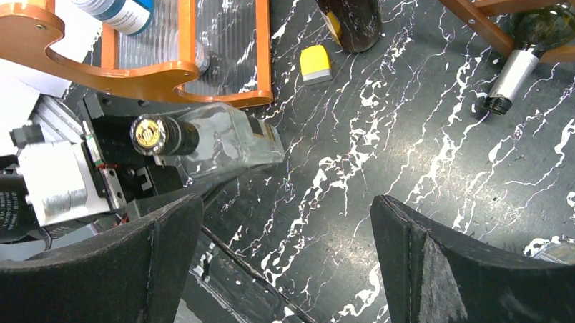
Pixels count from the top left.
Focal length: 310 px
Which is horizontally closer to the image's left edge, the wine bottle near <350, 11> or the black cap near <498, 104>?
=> the wine bottle
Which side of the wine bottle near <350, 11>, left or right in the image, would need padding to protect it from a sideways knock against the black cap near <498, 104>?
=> right
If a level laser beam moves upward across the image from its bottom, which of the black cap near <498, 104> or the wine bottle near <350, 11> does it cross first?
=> the black cap
